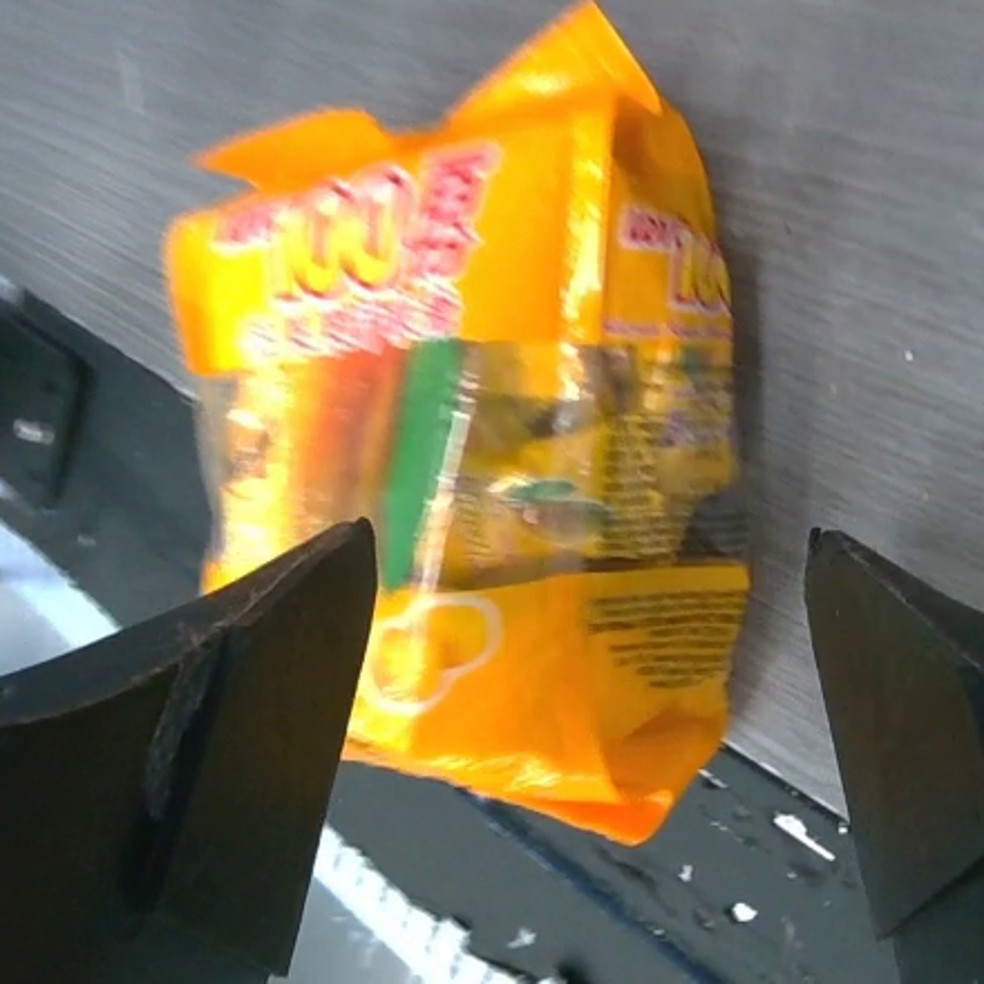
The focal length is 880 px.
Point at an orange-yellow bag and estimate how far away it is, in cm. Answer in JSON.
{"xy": [459, 325], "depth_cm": 17.8}
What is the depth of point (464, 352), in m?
0.178
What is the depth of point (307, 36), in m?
0.295
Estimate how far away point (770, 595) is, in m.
0.219
